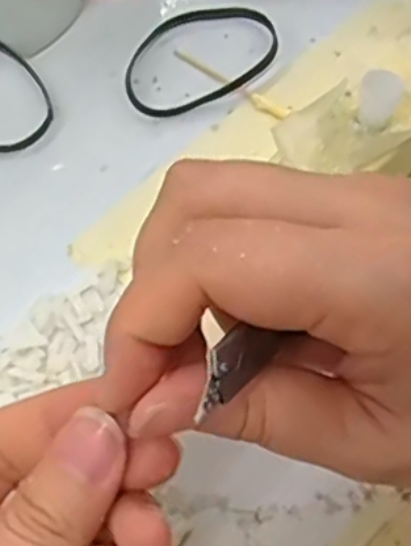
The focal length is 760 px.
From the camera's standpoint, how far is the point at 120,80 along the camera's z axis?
12.46 inches

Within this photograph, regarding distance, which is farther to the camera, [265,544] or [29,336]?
[29,336]

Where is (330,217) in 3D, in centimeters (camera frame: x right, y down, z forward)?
(2.6, -1.2, 15.9)

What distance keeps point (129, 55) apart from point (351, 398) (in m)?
0.21

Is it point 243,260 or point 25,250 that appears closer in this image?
point 243,260

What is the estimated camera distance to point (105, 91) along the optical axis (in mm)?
314

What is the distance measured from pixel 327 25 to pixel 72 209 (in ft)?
0.45

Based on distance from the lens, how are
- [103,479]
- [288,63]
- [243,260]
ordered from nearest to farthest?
1. [243,260]
2. [103,479]
3. [288,63]

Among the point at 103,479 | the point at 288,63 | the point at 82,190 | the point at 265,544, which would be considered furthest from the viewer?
the point at 288,63

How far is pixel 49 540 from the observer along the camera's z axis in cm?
16.2

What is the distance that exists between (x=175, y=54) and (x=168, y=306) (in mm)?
198

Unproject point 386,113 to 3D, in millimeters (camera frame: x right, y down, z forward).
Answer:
(62, -55, 259)

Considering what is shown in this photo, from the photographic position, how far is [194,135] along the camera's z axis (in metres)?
0.30

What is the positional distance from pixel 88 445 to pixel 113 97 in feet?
0.59

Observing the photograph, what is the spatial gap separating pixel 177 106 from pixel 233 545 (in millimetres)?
171

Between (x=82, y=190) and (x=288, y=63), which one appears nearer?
(x=82, y=190)

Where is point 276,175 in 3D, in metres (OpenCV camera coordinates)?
(0.016, -0.022, 0.167)

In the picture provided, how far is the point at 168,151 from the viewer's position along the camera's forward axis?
0.30 meters

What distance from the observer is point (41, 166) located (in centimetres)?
30.0

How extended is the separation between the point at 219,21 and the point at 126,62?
0.149 ft

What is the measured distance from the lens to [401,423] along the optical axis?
0.550 ft

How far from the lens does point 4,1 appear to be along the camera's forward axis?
1.002 ft

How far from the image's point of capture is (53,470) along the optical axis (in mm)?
169
